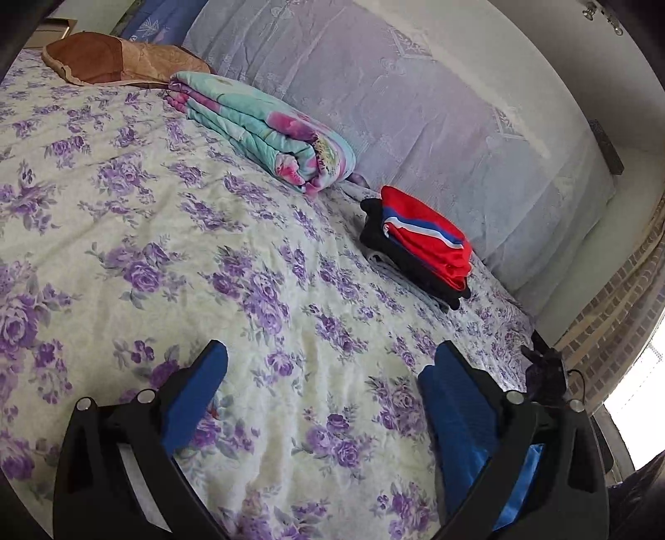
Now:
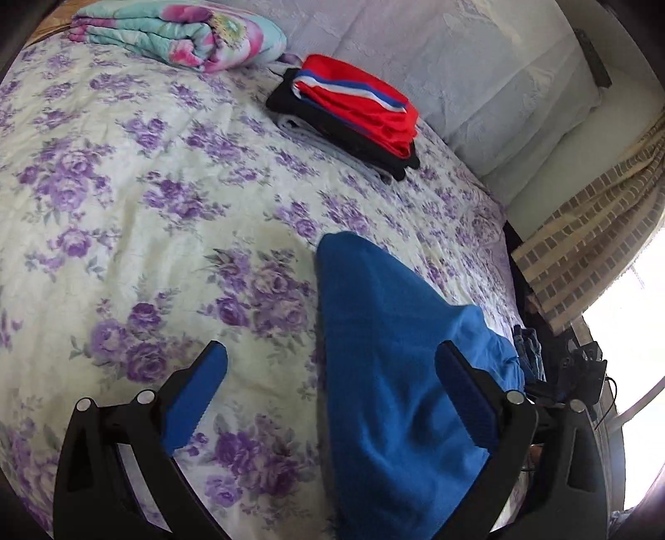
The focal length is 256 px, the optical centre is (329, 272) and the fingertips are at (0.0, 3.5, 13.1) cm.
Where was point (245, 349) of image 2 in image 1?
[398, 443]
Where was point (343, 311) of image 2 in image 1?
[450, 418]
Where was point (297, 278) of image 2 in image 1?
[415, 397]
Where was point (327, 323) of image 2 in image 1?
[438, 426]
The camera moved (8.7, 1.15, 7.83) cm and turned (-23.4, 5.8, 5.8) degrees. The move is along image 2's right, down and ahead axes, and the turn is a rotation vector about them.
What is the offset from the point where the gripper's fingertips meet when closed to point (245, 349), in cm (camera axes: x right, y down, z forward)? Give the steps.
Match in image 1: (398, 443)
Lens distortion: too large to triangulate
Depth ≈ 12.3 cm
Right of the camera ≈ -4.4 cm
Down from the camera ≈ 4.0 cm
Offset = (right, down, depth) - fingertips = (-4.4, 4.0, 12.3) - (0.0, 3.5, 13.1) = (-4.4, 0.5, -0.8) cm
Would the fingertips close on that exact spot? maybe
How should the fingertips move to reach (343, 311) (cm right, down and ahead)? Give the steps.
Match in image 1: (450, 418)
Lens distortion: too large to triangulate
Depth ≈ 14.6 cm
Right of the camera = (x - centre x) × depth / focal length = (343 - 329) × 14.6 / 256 = 0.8 cm
Down from the camera = (y - centre y) × depth / focal length = (311 - 272) × 14.6 / 256 = 2.2 cm
Offset = (right, down, depth) - fingertips = (0.8, 2.2, 14.6) - (0.0, 3.5, 13.1) = (0.8, -1.3, 1.5) cm
Would the fingertips close on that exact spot? no
